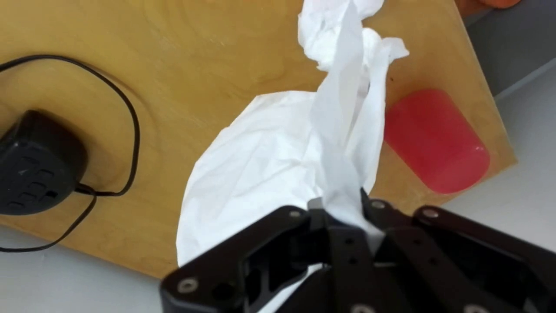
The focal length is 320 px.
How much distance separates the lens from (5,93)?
25.5cm

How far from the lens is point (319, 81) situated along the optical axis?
0.291 meters

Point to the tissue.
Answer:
(256, 157)

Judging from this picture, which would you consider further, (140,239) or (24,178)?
(140,239)

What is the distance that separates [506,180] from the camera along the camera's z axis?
1.466 feet

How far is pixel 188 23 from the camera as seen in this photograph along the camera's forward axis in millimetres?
241

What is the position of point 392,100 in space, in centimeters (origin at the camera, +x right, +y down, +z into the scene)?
(11.2, -5.8, 32.0)

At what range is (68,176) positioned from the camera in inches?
10.85

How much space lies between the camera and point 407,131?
1.006 ft

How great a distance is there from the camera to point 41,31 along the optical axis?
230mm

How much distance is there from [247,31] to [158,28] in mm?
67

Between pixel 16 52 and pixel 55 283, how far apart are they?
265 millimetres

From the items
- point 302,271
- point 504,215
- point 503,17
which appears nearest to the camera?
point 302,271

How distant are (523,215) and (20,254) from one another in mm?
610

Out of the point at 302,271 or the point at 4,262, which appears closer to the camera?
the point at 302,271

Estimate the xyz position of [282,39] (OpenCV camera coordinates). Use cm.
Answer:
(0.2, -9.6, 26.0)

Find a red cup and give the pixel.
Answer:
[436,141]

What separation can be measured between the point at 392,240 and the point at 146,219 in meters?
0.341

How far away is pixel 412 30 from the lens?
27.4cm
